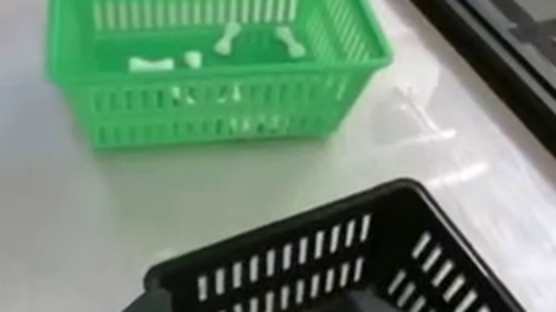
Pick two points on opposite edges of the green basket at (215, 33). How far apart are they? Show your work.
Physical size ~ 15.3 cm
Opposite edges: (44, 46), (383, 32)
Apparent size = sqrt((383 - 44)**2 + (46 - 32)**2) = 339 px
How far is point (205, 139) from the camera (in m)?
0.323
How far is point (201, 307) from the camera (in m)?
0.238
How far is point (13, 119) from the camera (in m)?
0.335
